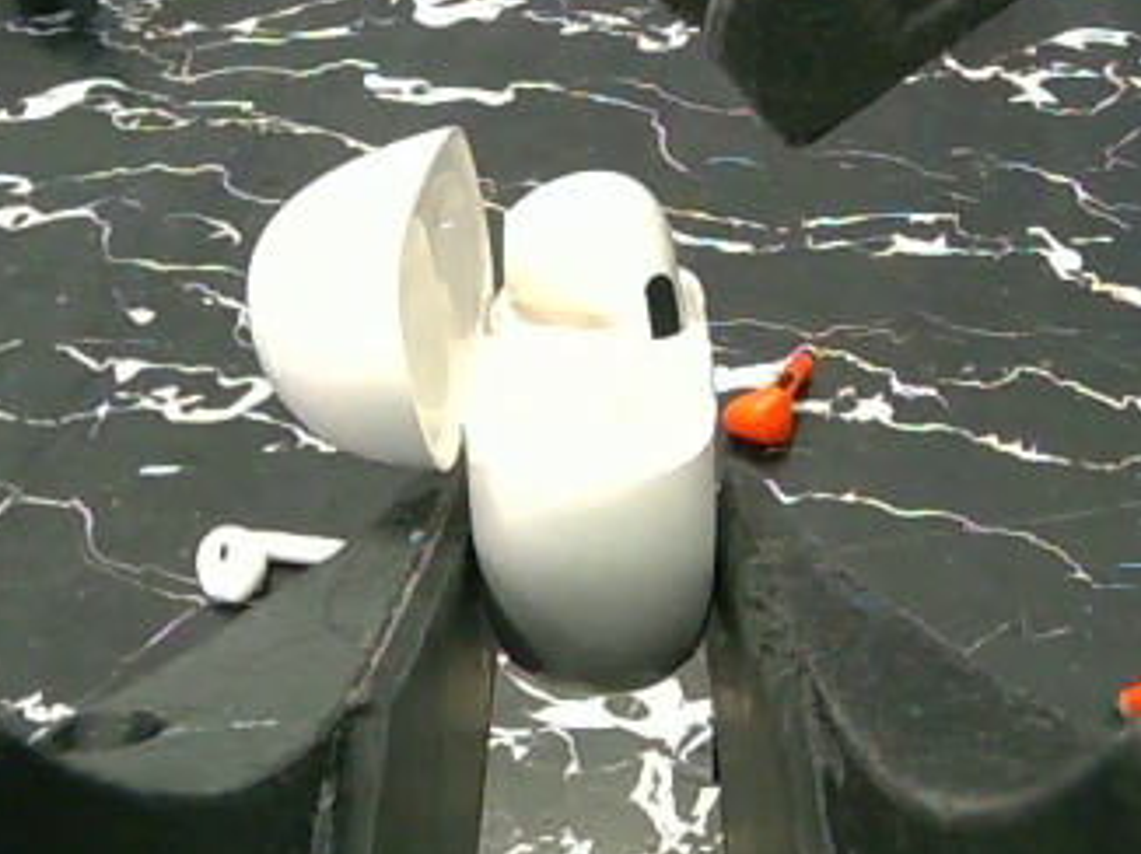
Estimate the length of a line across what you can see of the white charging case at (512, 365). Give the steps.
Real size ≈ 4.8 cm
Endpoints: (336, 173), (710, 581)
Size in pixels = √((710 - 336)² + (581 - 173)²) = 553 px
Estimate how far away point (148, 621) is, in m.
0.305
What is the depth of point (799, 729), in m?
0.078
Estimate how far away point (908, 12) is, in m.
0.102
